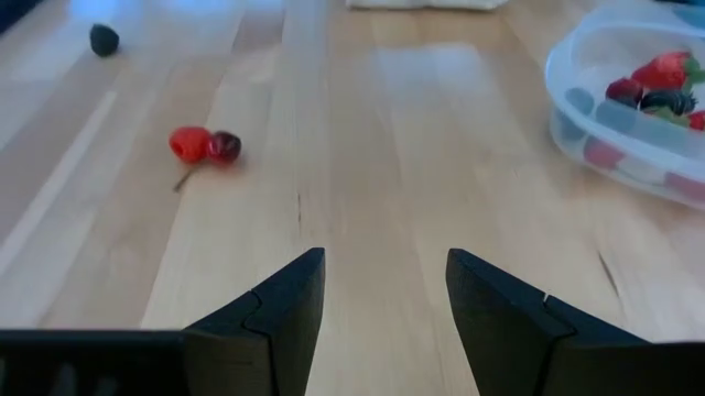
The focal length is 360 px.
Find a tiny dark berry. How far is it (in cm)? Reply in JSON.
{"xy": [104, 40], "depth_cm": 32.3}
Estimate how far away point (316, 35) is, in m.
0.353
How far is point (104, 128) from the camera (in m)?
0.263
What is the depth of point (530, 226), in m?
0.205
